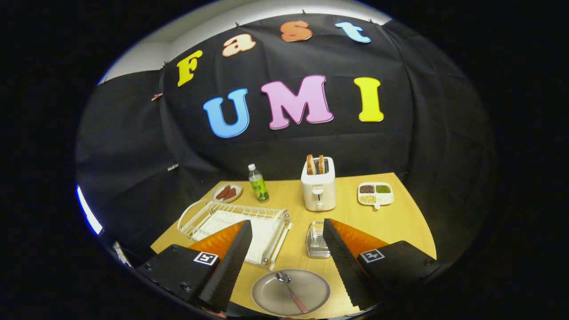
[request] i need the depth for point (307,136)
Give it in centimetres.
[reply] 77.2 cm
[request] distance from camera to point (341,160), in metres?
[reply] 0.808 m
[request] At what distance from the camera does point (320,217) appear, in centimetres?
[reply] 51.7 cm
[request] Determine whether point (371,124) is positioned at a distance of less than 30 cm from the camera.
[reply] no
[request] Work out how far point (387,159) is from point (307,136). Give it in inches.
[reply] 21.5 in
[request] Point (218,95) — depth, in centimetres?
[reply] 71.8 cm
